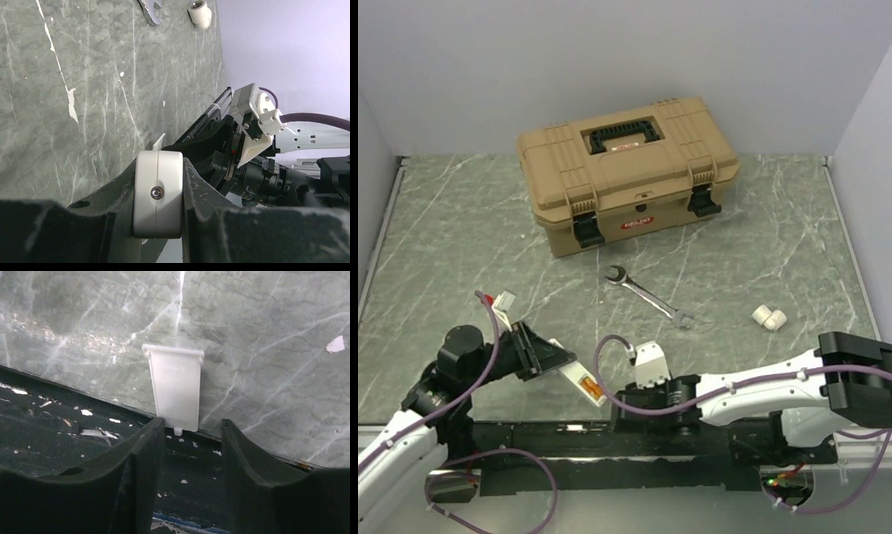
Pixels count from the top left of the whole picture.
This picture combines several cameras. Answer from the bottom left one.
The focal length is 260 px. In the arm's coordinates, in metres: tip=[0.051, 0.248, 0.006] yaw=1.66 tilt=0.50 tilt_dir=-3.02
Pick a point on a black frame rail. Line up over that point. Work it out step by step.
Black frame rail: at (34, 410)
Spot straight below the gripper: (190, 423)
Gap right in the picture ≈ -0.090 m
Gap up in the picture ≈ 0.009 m
Picture right, in the arm's axes = (cos(yaw), sin(yaw)) = (cos(1.66), sin(1.66)) = (-0.089, 0.996)
Picture up, in the arm's axes = (-sin(yaw), cos(yaw)) = (-0.996, -0.089)
Move = gap right × picture right + gap up × picture up = -0.090 × (-0.089, 0.996) + 0.009 × (-0.996, -0.089) = (-0.001, -0.090) m
Target = tip + move = (0.051, 0.248) + (-0.001, -0.090) = (0.050, 0.158) m
Distance to move = √((-0.001)² + (-0.090)²) = 0.090 m
Lined up before the move (within 0.02 m)? 0.090 ≥ 0.02, so no
